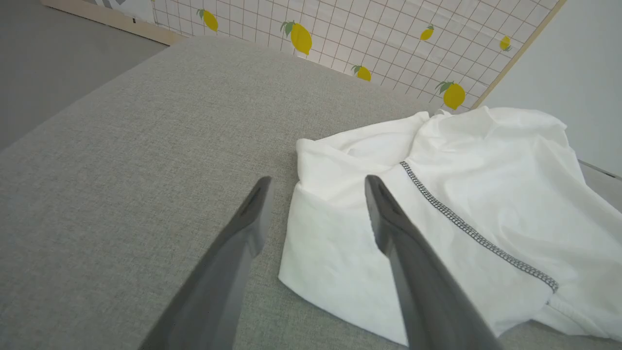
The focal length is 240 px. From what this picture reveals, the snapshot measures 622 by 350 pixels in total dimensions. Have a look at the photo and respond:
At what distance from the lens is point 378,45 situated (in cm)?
79.9

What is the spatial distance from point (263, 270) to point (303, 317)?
0.038 meters

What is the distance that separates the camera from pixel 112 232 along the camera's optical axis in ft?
0.499

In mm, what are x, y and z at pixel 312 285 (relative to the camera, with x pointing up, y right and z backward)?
(-79, 2, -158)

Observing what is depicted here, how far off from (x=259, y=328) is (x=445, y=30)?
904mm

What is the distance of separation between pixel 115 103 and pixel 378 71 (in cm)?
81.6

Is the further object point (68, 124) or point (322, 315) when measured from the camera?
point (68, 124)

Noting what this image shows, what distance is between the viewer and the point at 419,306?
2.45 inches

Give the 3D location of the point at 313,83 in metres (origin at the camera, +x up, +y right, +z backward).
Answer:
(0.119, 0.005, -0.341)

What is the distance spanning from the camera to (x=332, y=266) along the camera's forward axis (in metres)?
0.167

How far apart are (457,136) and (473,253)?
0.146 metres

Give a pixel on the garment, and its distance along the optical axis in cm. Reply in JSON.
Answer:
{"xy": [485, 170], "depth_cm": 25.4}

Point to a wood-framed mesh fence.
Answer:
(340, 29)

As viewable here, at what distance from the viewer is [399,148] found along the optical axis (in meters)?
0.262

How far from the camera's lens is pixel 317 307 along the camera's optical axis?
152 mm

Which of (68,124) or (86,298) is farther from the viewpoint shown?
(68,124)

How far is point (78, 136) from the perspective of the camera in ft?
0.653

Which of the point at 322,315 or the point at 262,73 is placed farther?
the point at 262,73

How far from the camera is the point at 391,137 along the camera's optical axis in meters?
0.265
